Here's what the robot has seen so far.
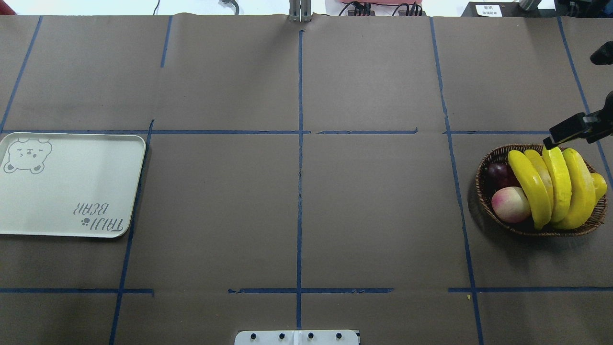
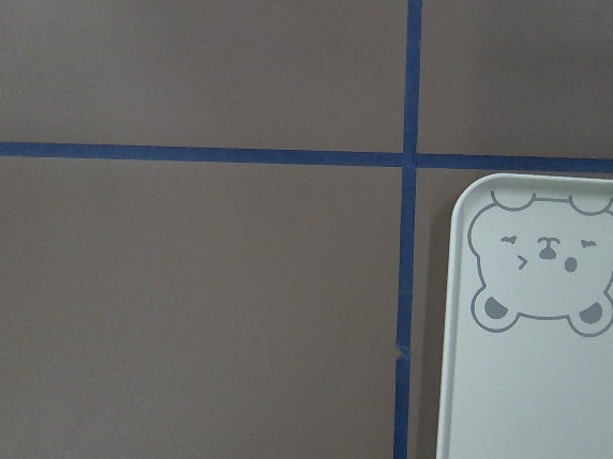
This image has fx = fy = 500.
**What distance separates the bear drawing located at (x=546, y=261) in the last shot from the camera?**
Approx. 0.34 m.

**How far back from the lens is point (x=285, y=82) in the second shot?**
Approx. 0.35 m.

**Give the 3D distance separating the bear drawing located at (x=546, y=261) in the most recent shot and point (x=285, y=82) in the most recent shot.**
Approx. 0.22 m.

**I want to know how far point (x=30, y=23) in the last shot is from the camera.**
Approx. 0.35 m.

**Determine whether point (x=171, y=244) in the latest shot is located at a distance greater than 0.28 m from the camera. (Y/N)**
Y.

